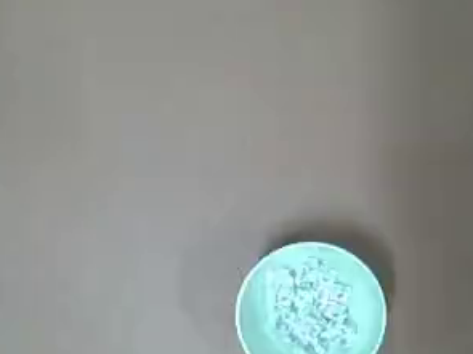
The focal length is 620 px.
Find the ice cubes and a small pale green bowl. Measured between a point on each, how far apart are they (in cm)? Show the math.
Ice cubes: pixel (316, 311), depth ≈ 59.6 cm
Small pale green bowl: pixel (246, 340), depth ≈ 56.9 cm
Gap across the image ≈ 6.9 cm
Depth gap = 59.6 - 56.9 = 2.7 cm
Total distance = √(gap across the image² + depth gap²) = √(6.9² + 2.7²) = 7.4 cm
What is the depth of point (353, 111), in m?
0.588
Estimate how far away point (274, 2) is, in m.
0.577
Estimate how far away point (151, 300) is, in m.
0.612
